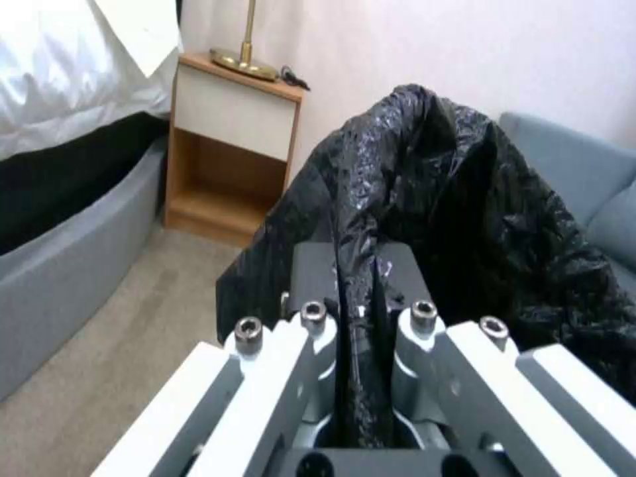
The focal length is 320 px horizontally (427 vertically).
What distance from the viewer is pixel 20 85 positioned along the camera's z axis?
47.8 centimetres

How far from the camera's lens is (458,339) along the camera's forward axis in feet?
0.242

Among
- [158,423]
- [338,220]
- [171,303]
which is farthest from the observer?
[171,303]

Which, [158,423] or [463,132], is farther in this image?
[463,132]

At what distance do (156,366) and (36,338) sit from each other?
215 millimetres

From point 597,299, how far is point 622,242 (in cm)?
131.4

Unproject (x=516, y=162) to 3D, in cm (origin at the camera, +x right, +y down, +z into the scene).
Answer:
(12.3, -3.5, 20.0)

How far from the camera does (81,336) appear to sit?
0.707 m

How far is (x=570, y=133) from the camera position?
1.265m

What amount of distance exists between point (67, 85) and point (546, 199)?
72.7 cm

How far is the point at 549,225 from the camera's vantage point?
0.209 m

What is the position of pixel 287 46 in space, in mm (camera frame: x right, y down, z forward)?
(-124, -576, 1294)

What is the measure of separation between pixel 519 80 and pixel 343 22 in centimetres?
75.2

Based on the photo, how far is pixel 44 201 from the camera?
61.2 centimetres

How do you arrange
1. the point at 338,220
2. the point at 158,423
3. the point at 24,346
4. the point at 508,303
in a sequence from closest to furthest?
1. the point at 158,423
2. the point at 338,220
3. the point at 508,303
4. the point at 24,346

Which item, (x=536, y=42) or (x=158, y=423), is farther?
(x=536, y=42)

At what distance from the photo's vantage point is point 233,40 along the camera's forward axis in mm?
1269

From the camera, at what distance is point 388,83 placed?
132.7cm

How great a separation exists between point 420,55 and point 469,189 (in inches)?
49.85

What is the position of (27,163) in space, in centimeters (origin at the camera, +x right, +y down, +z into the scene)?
(-50.6, -9.8, 55.8)

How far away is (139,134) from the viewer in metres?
0.954

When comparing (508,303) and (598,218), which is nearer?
(508,303)

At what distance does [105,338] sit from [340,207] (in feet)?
2.592
